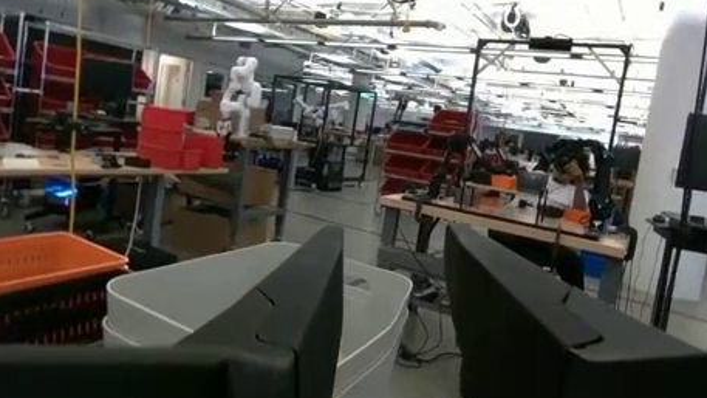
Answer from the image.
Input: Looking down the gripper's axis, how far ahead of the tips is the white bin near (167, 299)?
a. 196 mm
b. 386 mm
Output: a.
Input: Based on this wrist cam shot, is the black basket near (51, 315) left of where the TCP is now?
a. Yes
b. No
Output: a.
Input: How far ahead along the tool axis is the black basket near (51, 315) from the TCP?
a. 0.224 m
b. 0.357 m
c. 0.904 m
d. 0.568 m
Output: a.
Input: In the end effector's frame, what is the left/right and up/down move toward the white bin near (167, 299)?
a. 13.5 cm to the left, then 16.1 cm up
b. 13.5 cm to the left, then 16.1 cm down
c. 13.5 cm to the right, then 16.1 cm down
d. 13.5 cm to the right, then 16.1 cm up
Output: b.
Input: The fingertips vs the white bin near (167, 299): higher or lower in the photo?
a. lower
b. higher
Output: b.
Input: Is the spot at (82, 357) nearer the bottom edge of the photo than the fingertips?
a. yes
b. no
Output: a.
